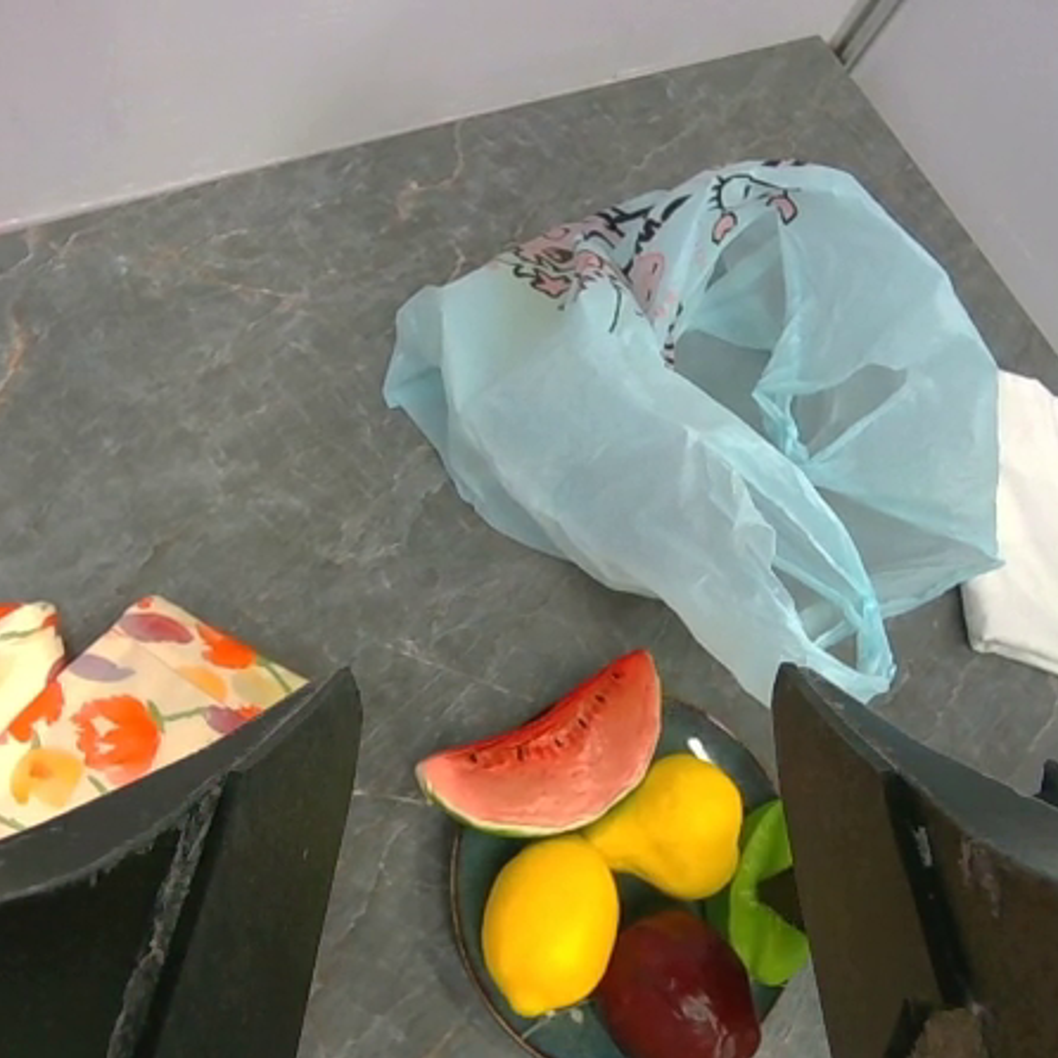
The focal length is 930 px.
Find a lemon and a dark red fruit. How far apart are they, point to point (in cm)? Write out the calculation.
Lemon: pixel (551, 907), depth ≈ 45.6 cm
Dark red fruit: pixel (672, 997), depth ≈ 45.4 cm
Offset in the image plane ≈ 7.4 cm
Depth offset = 45.6 - 45.4 = 0.2 cm
Total distance = sqrt(offset in the image plane^2 + depth offset^2) = sqrt(7.4^2 + 0.2^2) = 7.4 cm
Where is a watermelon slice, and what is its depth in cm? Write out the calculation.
Pixel: (546, 776)
Edges: (536, 722), (588, 821)
Apparent size = sqrt((588 - 536)^2 + (821 - 722)^2) = 112 px
Physical size ≈ 5.8 cm
Depth = focal length * physical size / apparent size = 930 * 5.8 / 112 = 48.2 cm
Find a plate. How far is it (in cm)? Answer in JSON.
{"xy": [568, 1037], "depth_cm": 47.8}
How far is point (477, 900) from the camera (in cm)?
48.2
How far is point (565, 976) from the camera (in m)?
0.444
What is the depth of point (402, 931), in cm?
48.7
